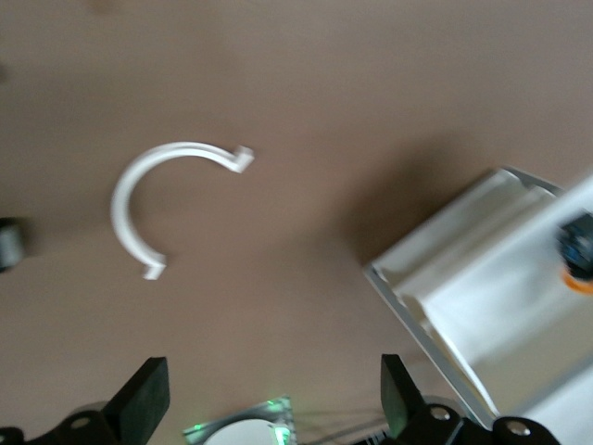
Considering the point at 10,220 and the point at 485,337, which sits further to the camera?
the point at 485,337

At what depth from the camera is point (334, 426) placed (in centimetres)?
76.9

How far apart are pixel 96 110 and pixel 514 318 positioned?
510 mm

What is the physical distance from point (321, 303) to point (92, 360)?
0.34m

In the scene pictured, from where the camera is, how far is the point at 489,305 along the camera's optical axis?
17.20 inches

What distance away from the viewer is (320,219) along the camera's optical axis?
499 mm

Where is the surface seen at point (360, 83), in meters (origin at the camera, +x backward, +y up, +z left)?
(-0.425, 0.169, -0.073)

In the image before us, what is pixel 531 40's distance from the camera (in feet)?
1.54

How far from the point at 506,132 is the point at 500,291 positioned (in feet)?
0.81

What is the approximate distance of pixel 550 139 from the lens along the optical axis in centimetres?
56.6

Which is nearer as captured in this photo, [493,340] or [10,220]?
[10,220]

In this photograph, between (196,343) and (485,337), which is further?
(196,343)

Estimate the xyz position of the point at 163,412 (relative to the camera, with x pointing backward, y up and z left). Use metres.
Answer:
(-0.142, -0.074, 0.054)

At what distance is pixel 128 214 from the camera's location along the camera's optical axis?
0.41 metres

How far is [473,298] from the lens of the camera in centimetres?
44.0

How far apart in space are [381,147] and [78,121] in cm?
35.0

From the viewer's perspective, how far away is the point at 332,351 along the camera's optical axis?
645mm

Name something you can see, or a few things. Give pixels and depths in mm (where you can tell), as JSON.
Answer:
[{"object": "drawer", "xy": [482, 278]}, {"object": "white curved clip", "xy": [121, 203], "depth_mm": 394}]
